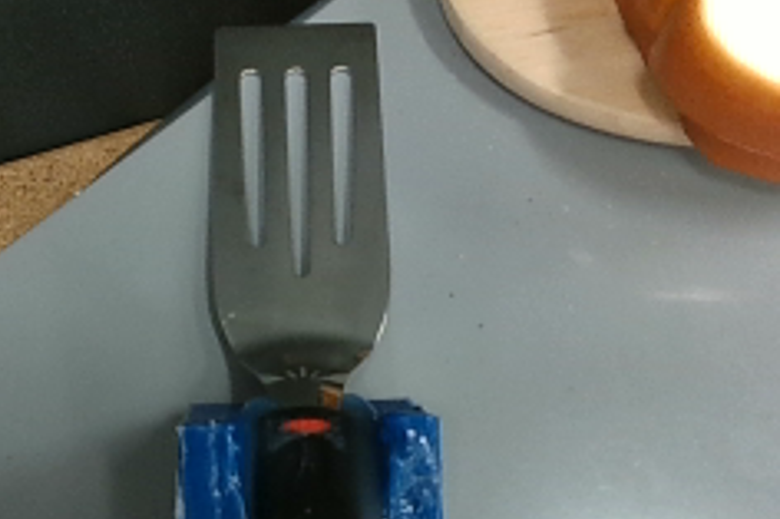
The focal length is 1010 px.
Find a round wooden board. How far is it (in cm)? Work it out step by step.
Location: (550, 38)
Edges: (494, 76), (619, 15)
Span in the image = √((619 - 494)² + (76 - 15)²) = 139 px
Real span ≈ 3.3 cm
Distance = focal length · real span / span in the image = 1010 · 3.3 / 139 = 24.0 cm
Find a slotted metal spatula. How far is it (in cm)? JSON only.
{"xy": [309, 186], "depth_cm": 24.6}
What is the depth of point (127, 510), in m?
0.229
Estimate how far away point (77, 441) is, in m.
0.233
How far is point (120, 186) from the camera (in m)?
0.249
